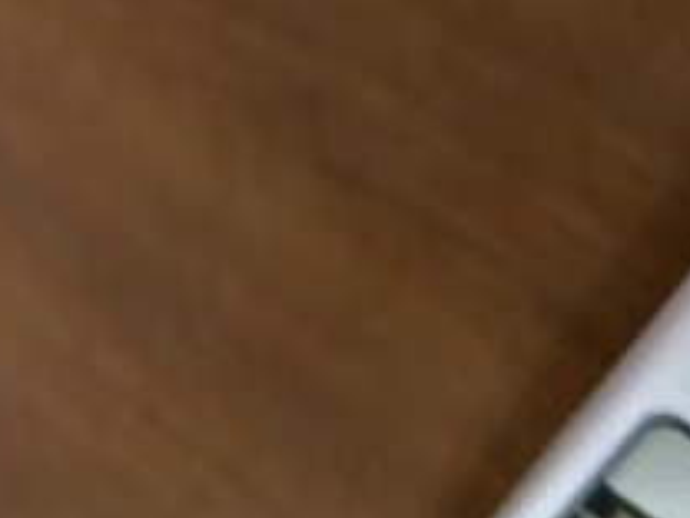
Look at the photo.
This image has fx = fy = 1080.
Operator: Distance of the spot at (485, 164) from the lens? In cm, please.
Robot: Roughly 22.4 centimeters.
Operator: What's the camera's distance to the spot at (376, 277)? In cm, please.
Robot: Close to 22.3 centimeters.
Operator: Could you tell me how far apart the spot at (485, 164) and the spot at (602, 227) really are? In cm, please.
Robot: Close to 2.5 centimeters.
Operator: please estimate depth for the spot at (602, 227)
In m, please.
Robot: Estimated at 0.225 meters.
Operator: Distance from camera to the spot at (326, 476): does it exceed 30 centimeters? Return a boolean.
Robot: False
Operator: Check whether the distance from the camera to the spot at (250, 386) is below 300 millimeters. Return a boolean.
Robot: True
